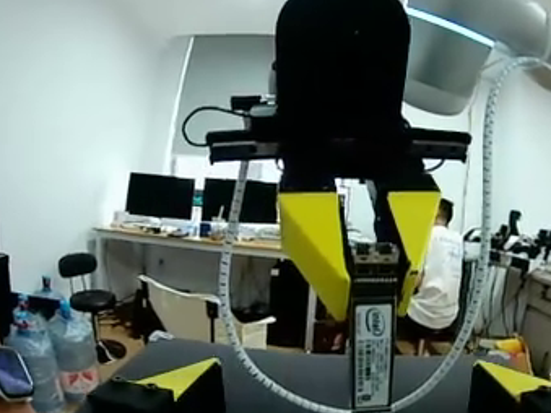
Depth of the spot at pixel column 415, row 374 from the viewer?
1. 0.30 m
2. 0.48 m
Answer:
2
Where along the depth axis is the spot at pixel column 317, row 215, counting from the camera?
1. 0.14 m
2. 0.28 m
Answer:
1
Which lies at the greater depth: the spot at pixel column 213, row 184 or the spot at pixel column 244, row 337?
1. the spot at pixel column 213, row 184
2. the spot at pixel column 244, row 337
Answer:
1
The spot at pixel column 533, row 280 closer than 3.8 m to the lens?
1. No
2. Yes
Answer:
2
Can you see whether the spot at pixel column 78, row 90 or the spot at pixel column 251, row 410 is farther from the camera?
1. the spot at pixel column 251, row 410
2. the spot at pixel column 78, row 90
Answer:
2
Estimate the distance that separates the spot at pixel column 415, row 374 and the spot at pixel column 533, row 280.
1. 1.67 m
2. 6.87 m
3. 13.95 m
4. 3.39 m
Answer:
1
